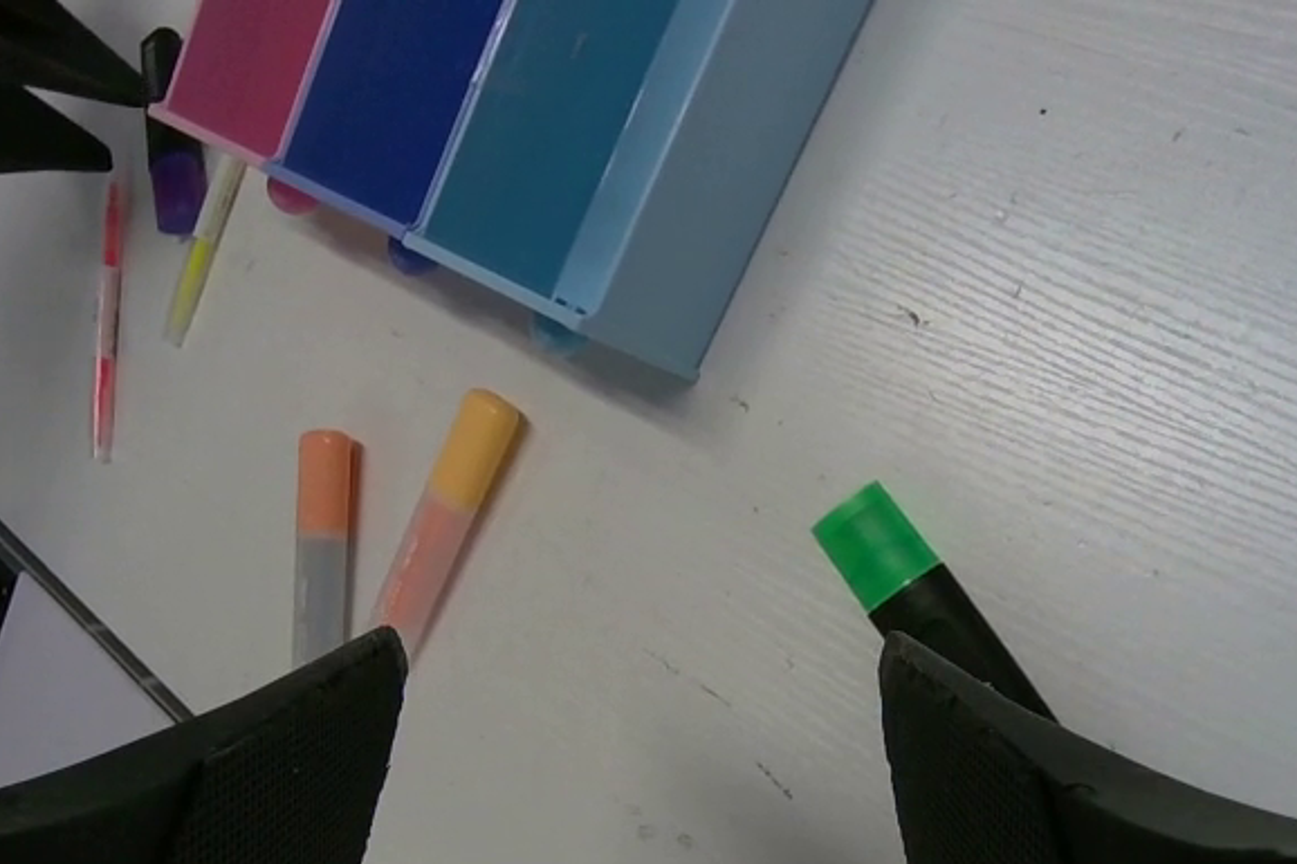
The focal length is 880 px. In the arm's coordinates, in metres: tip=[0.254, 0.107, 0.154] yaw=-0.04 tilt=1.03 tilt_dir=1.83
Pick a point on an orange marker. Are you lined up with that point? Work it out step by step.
Orange marker: pixel (488, 425)
Going straight down, the gripper lands at: (859, 636)
Error right in the image: about -0.133 m
Error up in the image: about 0.077 m
Image right, in the arm's axes = (cos(yaw), sin(yaw)) = (cos(-0.04), sin(-0.04)) = (0.999, -0.040)
Image up, in the arm's axes = (-sin(yaw), cos(yaw)) = (0.040, 0.999)
Move = error right * image right + error up * image up = -0.133 * (0.999, -0.040) + 0.077 * (0.040, 0.999) = (-0.130, 0.082) m
Goal = tip + move = (0.254, 0.107) + (-0.130, 0.082) = (0.124, 0.189) m
Distance to move = sqrt((-0.130)^2 + 0.082^2) = 0.154 m
Lined up (within 0.02 m)? 0.154 >= 0.02, so no
